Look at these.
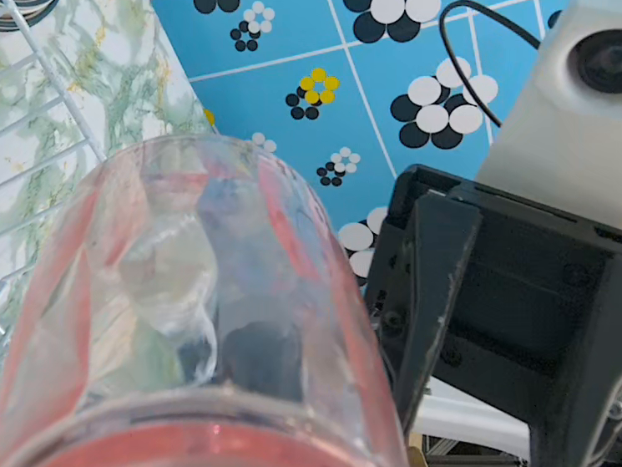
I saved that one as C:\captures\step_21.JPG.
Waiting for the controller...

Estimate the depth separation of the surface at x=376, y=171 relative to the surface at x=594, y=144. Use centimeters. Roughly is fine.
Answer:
about 56 centimetres
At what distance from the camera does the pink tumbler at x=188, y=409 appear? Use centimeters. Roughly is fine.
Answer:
about 6 centimetres
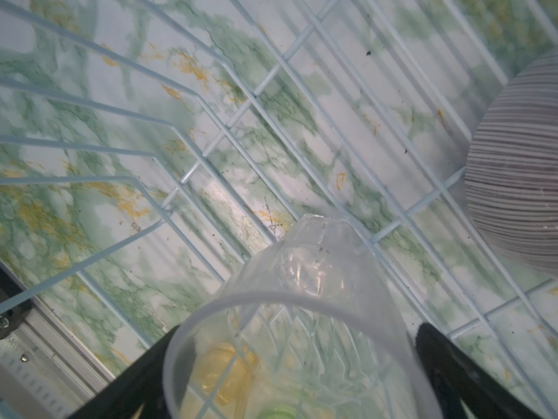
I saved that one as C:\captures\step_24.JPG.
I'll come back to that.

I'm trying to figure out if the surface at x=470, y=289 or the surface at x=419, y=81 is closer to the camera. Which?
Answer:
the surface at x=419, y=81
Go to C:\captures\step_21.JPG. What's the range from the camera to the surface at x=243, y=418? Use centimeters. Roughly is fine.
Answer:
about 7 centimetres
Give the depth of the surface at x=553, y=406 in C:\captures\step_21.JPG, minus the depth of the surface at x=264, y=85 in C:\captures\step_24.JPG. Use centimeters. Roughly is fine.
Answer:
3 centimetres
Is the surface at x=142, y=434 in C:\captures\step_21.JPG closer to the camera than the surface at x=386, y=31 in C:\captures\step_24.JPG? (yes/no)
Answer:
yes
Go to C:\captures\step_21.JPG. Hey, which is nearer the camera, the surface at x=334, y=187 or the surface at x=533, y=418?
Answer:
the surface at x=533, y=418
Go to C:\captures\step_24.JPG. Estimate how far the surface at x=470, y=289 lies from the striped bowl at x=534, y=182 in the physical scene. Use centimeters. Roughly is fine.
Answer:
about 11 centimetres
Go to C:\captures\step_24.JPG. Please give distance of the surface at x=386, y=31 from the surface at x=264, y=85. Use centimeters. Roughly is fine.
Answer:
about 8 centimetres
